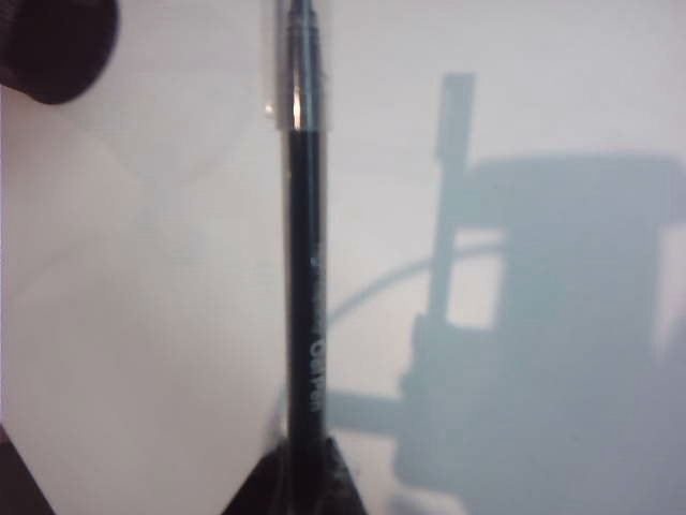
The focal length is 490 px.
Question: Say the depth of point (463, 249).
[1] 0.197 metres
[2] 0.648 metres
[3] 1.173 metres
[4] 0.358 metres
Answer: 1

Question: depth from camera for point (495, 258)
[1] 0.090 metres
[2] 0.193 metres
[3] 0.132 metres
Answer: 2

Question: The pen at pixel (303, 246) — depth?
[1] 0.088 metres
[2] 0.124 metres
[3] 0.062 metres
[4] 0.044 metres
Answer: 1

Question: Which one's further back, point (114, 444) or point (382, 195)?
[1] point (114, 444)
[2] point (382, 195)
Answer: 1

Question: what depth is point (646, 222) at
[1] 0.038 metres
[2] 0.081 metres
[3] 0.017 metres
[4] 0.176 metres
Answer: 4

Question: What's the camera's distance to point (375, 381)?
[1] 0.146 metres
[2] 0.205 metres
Answer: 2

Question: How far from the camera would you say point (617, 458) is?
[1] 0.173 metres
[2] 0.112 metres
Answer: 1

